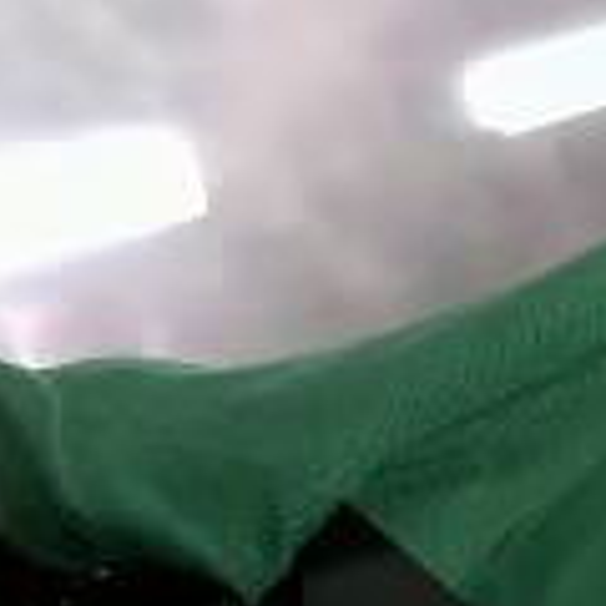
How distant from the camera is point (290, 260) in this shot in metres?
0.362

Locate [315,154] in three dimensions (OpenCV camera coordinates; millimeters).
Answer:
(4, -45, 371)

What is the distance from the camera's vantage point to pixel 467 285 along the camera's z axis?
0.395 meters

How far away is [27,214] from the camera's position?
1.042ft

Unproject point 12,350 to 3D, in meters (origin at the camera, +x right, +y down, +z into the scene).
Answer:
(-0.075, 0.012, 0.310)

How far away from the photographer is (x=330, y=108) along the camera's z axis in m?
0.376

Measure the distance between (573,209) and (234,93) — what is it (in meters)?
0.135

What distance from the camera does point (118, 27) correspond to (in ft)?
1.122

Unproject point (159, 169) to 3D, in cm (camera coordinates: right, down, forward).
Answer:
(-4.1, -3.8, 34.2)

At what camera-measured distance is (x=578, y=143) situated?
432mm

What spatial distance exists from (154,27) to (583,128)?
0.548ft

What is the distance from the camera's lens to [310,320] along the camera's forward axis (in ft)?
1.185

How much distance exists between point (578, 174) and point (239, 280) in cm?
14.4

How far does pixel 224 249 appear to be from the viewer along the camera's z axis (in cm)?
35.0

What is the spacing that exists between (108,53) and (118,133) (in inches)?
0.91

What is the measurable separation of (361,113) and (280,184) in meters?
0.040

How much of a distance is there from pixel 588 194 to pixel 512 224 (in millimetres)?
39

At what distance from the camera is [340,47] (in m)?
0.382
